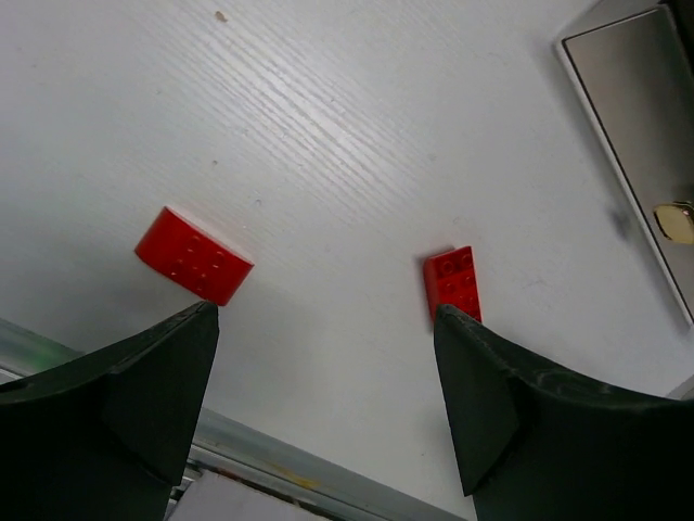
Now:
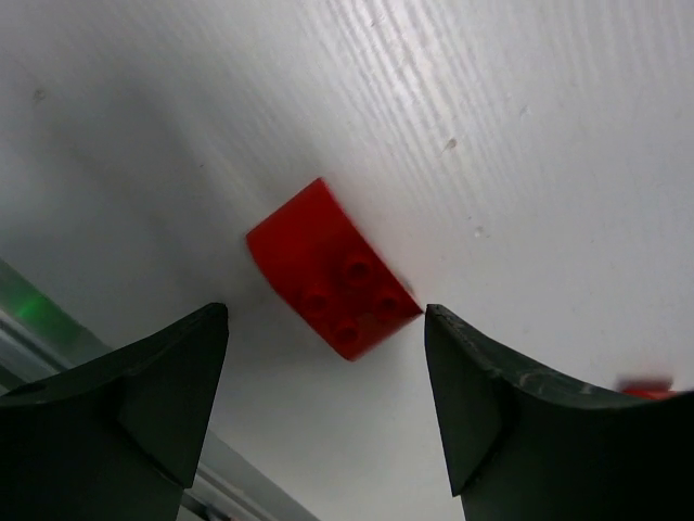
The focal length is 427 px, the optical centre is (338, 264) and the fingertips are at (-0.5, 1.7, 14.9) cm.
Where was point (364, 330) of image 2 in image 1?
[217, 281]
